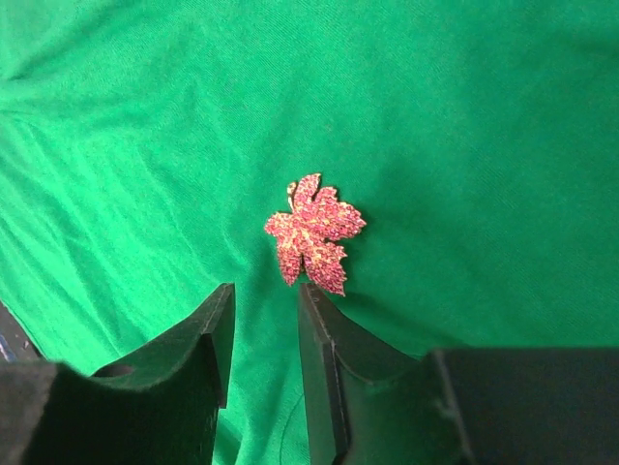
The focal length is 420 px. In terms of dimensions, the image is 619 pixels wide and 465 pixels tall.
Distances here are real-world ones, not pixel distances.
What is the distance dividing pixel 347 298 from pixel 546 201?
6.8cm

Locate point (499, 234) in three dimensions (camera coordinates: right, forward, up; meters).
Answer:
(0.050, 0.116, -0.001)

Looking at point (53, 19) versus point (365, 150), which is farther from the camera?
point (53, 19)

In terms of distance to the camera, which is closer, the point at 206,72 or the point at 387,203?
the point at 387,203

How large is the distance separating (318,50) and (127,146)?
4.72 inches

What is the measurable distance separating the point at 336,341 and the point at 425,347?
5.9 centimetres

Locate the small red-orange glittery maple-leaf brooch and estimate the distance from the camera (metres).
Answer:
(314, 233), 0.150 metres

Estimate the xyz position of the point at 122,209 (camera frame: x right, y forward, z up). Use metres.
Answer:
(-0.103, 0.222, 0.012)

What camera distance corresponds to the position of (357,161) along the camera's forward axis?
0.441 feet

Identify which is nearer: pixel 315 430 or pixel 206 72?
pixel 315 430

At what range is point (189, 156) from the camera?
0.181 metres

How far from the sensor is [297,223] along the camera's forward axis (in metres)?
0.154

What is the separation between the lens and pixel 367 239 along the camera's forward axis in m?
0.139

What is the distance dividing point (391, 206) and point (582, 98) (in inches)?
2.10

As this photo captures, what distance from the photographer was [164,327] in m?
0.230

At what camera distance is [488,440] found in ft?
0.101

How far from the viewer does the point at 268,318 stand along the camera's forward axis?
0.174 metres

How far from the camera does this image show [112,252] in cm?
24.0
